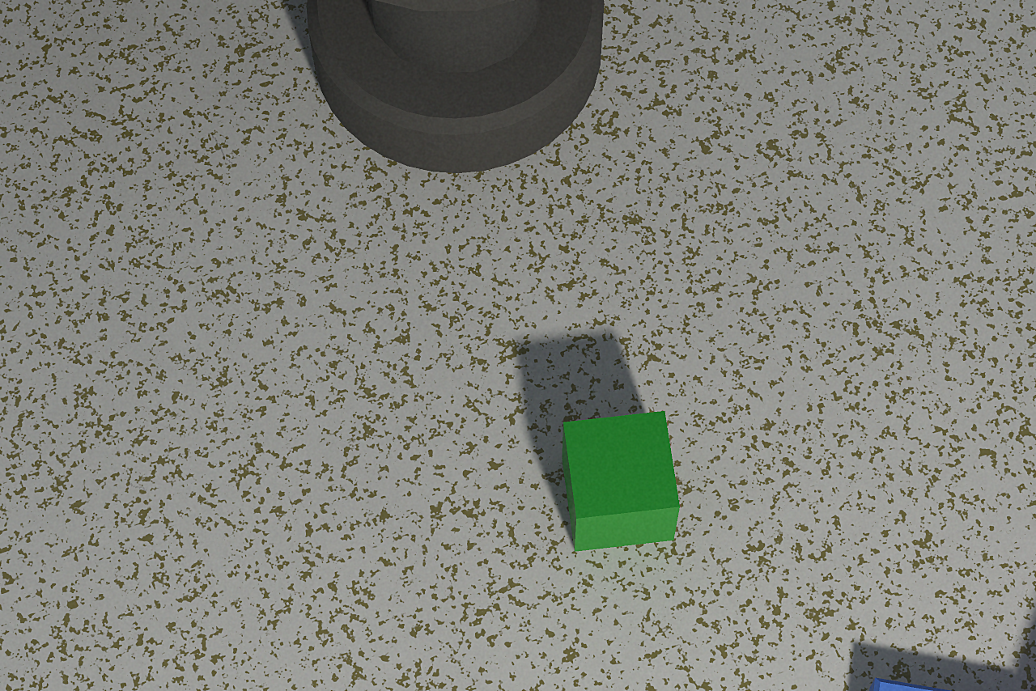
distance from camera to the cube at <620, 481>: 68.4 cm.
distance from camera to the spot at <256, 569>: 70.7 cm.
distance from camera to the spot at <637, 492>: 68.2 cm.
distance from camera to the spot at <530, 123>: 74.2 cm.
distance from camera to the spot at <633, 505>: 68.1 cm.
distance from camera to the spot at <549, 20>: 74.8 cm.
